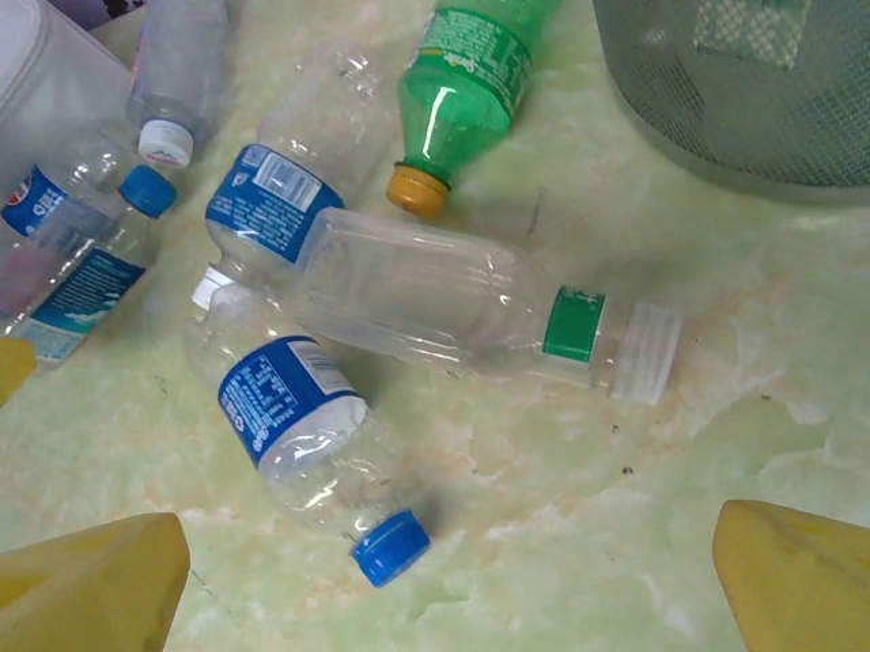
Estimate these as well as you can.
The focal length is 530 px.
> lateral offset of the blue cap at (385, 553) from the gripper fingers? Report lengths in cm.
2.3 centimetres to the left
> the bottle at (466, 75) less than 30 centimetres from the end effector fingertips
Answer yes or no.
yes
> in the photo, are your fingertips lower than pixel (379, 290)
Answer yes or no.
yes
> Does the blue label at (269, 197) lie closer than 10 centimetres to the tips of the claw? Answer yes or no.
no
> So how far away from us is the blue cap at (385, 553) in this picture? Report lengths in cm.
21.2 centimetres
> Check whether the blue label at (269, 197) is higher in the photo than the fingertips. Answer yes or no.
yes
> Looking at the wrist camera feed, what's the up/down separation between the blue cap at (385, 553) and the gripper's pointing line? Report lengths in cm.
10.0 centimetres down
